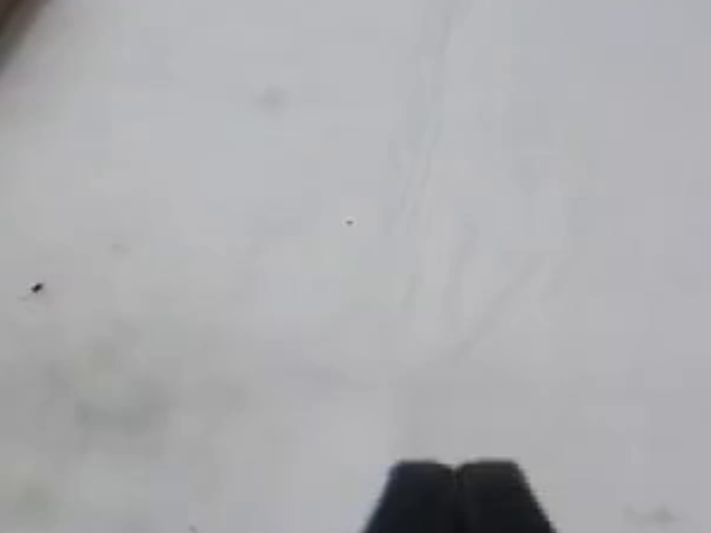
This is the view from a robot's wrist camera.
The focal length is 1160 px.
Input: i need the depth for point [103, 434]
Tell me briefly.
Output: Depth: 32.5 centimeters.
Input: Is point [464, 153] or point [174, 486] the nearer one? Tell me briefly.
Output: That's point [174, 486].
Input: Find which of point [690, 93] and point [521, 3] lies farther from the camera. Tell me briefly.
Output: The more distant is point [521, 3].
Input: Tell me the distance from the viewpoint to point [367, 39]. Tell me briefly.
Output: Close to 46.0 centimeters.
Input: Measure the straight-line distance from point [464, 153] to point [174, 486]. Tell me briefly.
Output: Best guess: 15.3 centimeters.
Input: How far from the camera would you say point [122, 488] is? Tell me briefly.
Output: 31.0 centimeters from the camera.
